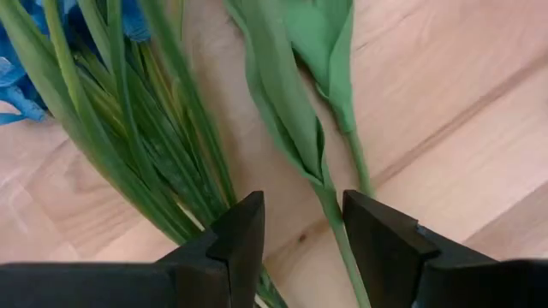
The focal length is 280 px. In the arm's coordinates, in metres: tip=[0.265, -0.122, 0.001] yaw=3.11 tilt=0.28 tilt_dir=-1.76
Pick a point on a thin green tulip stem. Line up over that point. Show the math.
Thin green tulip stem: at (337, 235)
Where the gripper would land: (299, 199)
Offset right in the picture ≈ 0.017 m
Offset up in the picture ≈ -0.016 m
Picture right, in the arm's axes = (cos(yaw), sin(yaw)) = (cos(3.11), sin(3.11)) = (-1.000, 0.032)
Picture up, in the arm's axes = (-sin(yaw), cos(yaw)) = (-0.032, -1.000)
Move = offset right × picture right + offset up × picture up = 0.017 × (-1.000, 0.032) + (-0.016) × (-0.032, -1.000) = (-0.016, 0.017) m
Goal = tip + move = (0.265, -0.122) + (-0.016, 0.017) = (0.249, -0.105) m
Distance to move = √((-0.016)² + 0.017²) = 0.023 m
Lined up before moving (within 0.02 m)? 0.023 ≥ 0.02, so no
